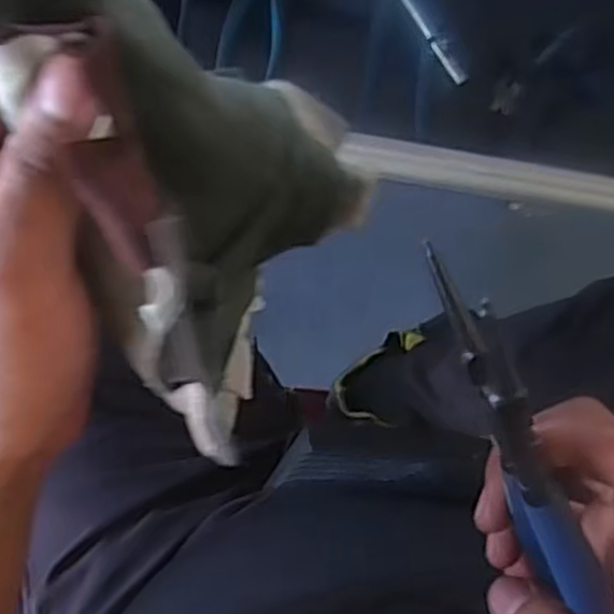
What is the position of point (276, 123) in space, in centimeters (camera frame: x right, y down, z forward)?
(-0.9, -5.5, 23.4)

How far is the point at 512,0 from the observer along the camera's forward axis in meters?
0.616

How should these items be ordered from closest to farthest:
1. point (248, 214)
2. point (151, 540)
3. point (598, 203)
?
1. point (248, 214)
2. point (151, 540)
3. point (598, 203)

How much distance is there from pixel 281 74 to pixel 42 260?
44.6 centimetres

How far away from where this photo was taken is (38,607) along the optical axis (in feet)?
1.524

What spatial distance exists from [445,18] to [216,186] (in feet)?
1.470

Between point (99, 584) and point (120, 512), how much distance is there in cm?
4.7

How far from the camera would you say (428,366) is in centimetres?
87.1

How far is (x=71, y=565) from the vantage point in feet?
1.513

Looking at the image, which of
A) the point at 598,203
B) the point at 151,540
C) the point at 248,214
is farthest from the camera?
the point at 598,203

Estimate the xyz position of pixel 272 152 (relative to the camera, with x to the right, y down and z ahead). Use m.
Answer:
(-0.010, -0.045, 0.231)

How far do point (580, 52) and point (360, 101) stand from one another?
0.174 metres

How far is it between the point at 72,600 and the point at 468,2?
509 millimetres

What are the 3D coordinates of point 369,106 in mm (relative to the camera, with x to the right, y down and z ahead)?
(48, -155, 612)

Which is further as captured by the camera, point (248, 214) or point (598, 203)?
point (598, 203)

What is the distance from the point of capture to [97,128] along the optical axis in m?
0.195

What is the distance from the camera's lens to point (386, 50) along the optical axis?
608 millimetres

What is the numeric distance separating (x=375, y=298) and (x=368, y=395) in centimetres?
48.8

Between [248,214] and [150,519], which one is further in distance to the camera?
[150,519]

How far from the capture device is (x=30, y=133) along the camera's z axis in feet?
0.654

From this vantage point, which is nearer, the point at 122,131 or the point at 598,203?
the point at 122,131

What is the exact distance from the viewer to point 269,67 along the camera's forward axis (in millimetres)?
611

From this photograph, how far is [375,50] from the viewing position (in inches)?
23.96
